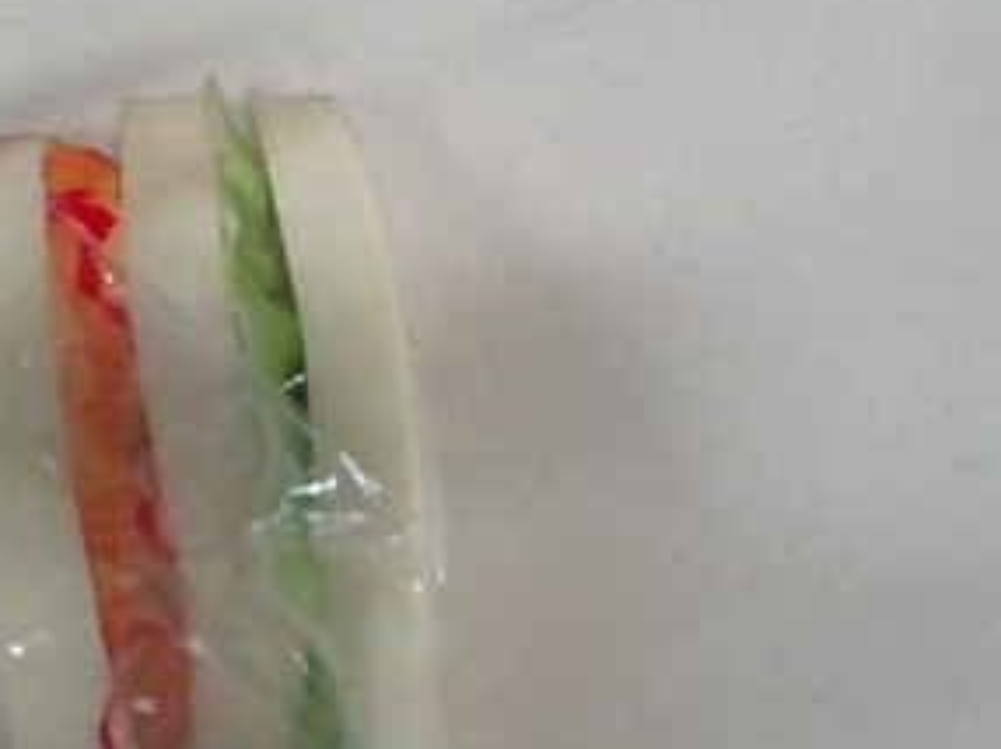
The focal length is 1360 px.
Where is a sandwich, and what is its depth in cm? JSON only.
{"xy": [197, 600], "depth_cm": 12.4}
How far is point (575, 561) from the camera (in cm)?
19.4
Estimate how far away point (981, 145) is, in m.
0.175
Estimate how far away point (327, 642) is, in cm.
12.3
